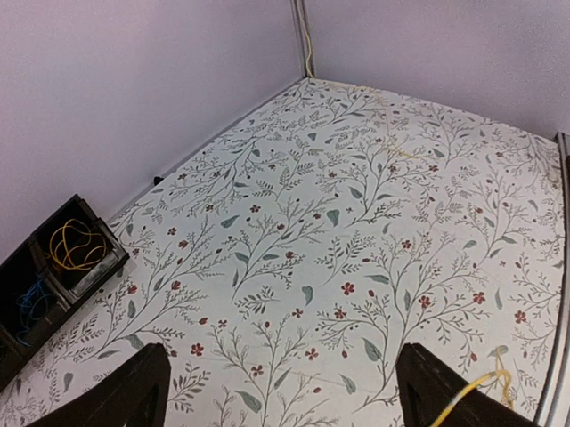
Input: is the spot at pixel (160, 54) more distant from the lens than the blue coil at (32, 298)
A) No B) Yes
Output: B
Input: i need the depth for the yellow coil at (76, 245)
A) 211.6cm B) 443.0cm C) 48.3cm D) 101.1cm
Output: C
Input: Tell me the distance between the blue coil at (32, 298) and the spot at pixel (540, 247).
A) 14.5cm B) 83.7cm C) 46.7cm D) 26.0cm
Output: B
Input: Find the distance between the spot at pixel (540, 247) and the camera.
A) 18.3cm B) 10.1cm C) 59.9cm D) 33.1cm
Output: D
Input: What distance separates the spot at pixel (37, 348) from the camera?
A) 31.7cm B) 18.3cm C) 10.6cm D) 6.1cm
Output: A
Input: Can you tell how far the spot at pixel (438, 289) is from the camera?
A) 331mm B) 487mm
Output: A
